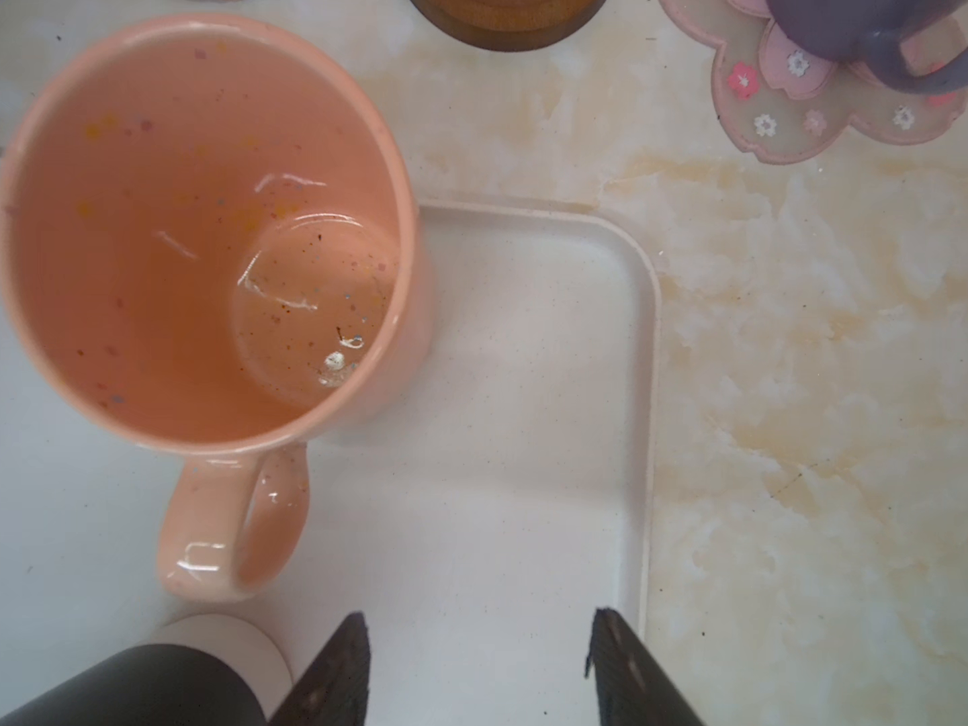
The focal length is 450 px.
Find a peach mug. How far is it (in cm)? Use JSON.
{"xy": [247, 225], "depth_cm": 16.8}
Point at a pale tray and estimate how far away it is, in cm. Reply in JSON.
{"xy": [475, 533], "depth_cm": 18.9}
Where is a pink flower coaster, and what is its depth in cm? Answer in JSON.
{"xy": [789, 99], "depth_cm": 20.6}
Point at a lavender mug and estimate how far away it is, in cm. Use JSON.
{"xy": [843, 26], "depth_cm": 18.4}
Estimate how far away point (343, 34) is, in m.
0.200
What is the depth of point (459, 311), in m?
0.193
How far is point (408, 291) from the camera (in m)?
0.094
